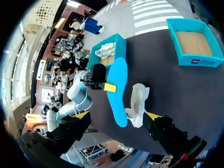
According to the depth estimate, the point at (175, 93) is 33 cm from the camera.
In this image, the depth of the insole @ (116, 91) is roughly 23 cm.
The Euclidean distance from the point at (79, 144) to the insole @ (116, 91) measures 97 cm.
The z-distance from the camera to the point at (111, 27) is 206 cm.
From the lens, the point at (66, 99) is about 206 cm away.
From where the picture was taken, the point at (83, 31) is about 378 cm away.
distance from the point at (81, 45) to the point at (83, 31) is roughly 171 cm
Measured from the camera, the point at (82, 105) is 41 cm away.
